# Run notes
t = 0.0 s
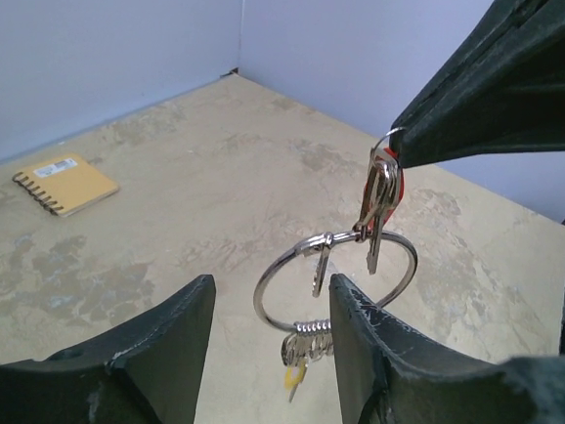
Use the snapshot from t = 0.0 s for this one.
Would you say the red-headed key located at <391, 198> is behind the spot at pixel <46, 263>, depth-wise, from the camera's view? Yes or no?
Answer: No.
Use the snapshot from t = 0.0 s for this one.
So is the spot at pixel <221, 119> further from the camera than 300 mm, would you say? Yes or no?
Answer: Yes.
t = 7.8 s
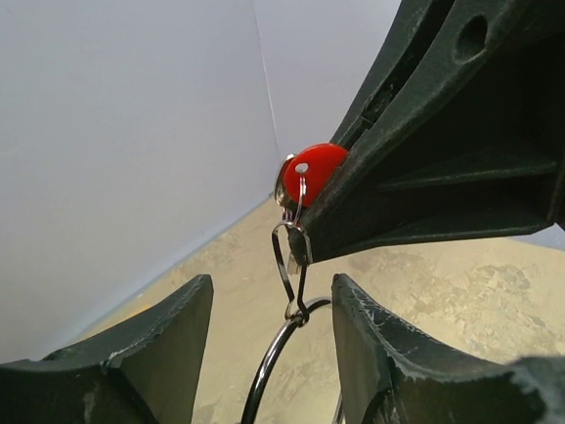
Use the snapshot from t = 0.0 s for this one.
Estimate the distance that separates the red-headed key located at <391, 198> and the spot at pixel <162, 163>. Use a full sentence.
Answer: The real-world distance between the red-headed key located at <391, 198> and the spot at pixel <162, 163> is approximately 489 mm.
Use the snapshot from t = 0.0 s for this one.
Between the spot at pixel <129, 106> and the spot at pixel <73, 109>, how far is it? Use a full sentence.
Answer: The direct distance between the spot at pixel <73, 109> and the spot at pixel <129, 106> works out to 100 mm.
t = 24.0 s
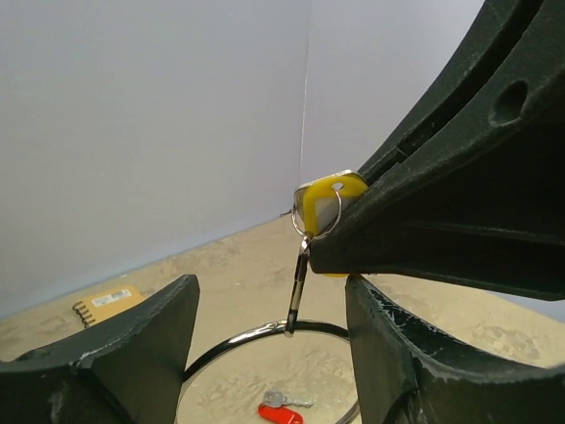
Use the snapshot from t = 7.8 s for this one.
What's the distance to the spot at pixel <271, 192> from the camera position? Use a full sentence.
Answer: The camera depth at the spot at pixel <271, 192> is 935 mm.
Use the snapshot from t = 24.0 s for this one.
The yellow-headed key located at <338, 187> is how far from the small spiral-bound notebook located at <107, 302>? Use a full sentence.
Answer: From the small spiral-bound notebook located at <107, 302> to the yellow-headed key located at <338, 187> it is 517 mm.
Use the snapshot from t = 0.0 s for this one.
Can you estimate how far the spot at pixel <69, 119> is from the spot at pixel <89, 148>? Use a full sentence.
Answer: The 3D distance between the spot at pixel <89, 148> and the spot at pixel <69, 119> comes to 82 mm.
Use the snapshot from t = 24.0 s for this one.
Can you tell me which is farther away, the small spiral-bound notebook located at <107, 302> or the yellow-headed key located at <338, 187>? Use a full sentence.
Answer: Depth comparison of the small spiral-bound notebook located at <107, 302> and the yellow-headed key located at <338, 187>: the farther is the small spiral-bound notebook.
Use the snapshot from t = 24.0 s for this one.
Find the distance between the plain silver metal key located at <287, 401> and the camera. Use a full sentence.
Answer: Seen from the camera, the plain silver metal key located at <287, 401> lies at a depth of 405 mm.
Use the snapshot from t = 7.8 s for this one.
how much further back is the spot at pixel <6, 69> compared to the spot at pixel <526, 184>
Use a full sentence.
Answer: The distance from the camera to the spot at pixel <6, 69> minus the distance to the spot at pixel <526, 184> comes out to 376 mm.
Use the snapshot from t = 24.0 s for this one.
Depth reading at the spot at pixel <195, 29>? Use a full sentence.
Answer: Along the camera's viewing axis, the spot at pixel <195, 29> is 630 mm out.
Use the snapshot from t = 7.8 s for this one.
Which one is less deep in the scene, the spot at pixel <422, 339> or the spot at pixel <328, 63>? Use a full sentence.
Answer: The nearer to the camera, of the spot at pixel <422, 339> and the spot at pixel <328, 63>, is the spot at pixel <422, 339>.
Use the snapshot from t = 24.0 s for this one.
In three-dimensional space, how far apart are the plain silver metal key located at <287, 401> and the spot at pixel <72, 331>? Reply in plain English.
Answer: Straight-line distance, the plain silver metal key located at <287, 401> to the spot at pixel <72, 331>: 296 mm.
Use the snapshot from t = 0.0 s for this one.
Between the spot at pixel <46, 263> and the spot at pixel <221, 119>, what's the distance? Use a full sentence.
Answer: The segment joining the spot at pixel <46, 263> and the spot at pixel <221, 119> has a length of 383 mm.
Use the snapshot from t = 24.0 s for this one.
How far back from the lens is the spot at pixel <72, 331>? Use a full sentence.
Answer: The spot at pixel <72, 331> sits 494 mm from the camera.
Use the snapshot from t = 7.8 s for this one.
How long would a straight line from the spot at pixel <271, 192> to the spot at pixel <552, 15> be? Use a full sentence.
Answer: The distance of the spot at pixel <271, 192> from the spot at pixel <552, 15> is about 864 mm.
